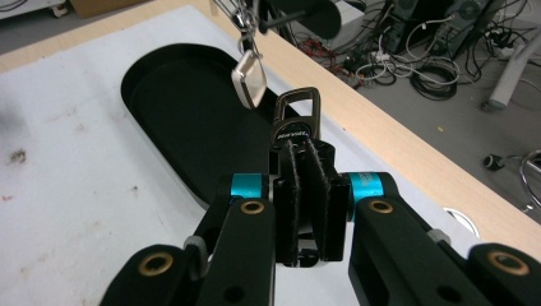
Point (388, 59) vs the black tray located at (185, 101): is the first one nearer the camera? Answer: No
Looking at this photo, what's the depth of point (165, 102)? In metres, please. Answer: 0.377 metres
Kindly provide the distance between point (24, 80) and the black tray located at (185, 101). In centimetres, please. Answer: 24.4 centimetres
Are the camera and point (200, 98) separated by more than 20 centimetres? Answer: Yes
